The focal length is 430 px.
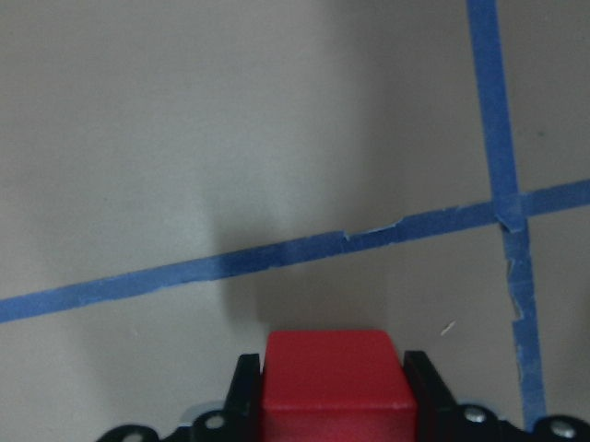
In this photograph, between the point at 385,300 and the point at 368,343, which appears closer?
the point at 368,343

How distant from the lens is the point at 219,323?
18.9 cm

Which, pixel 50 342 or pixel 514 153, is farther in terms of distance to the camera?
pixel 50 342

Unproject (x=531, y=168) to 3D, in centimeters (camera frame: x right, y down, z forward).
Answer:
(9.3, -2.1, 17.0)

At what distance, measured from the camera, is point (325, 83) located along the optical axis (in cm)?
16.7

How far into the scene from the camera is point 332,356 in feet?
0.496

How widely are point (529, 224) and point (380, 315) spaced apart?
0.237ft

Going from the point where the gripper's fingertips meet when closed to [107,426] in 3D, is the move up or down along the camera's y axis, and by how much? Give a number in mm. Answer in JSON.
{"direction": "down", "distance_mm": 39}

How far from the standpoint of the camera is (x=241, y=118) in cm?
17.1

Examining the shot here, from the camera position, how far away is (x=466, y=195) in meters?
0.174

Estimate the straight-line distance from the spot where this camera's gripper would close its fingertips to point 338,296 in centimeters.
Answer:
3.5

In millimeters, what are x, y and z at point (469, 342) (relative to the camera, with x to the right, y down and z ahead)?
(75, 53, 186)

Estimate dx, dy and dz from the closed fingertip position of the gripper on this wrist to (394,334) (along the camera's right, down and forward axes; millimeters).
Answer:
(30, -8, 26)

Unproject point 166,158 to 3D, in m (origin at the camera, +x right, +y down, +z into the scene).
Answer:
(-0.055, -0.025, 0.175)

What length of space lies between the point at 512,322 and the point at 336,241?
0.276ft

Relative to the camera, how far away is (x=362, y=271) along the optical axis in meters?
0.181

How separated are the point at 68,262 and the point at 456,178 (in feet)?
0.551

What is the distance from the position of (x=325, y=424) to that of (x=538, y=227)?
0.118 m

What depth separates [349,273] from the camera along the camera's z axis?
0.596 ft

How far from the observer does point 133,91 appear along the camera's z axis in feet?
0.559

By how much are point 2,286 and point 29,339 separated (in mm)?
27

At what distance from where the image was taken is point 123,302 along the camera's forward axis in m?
0.188

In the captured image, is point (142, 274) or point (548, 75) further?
point (142, 274)

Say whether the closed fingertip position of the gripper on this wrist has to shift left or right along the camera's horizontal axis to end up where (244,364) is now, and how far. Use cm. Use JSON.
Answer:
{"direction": "left", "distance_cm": 3.0}
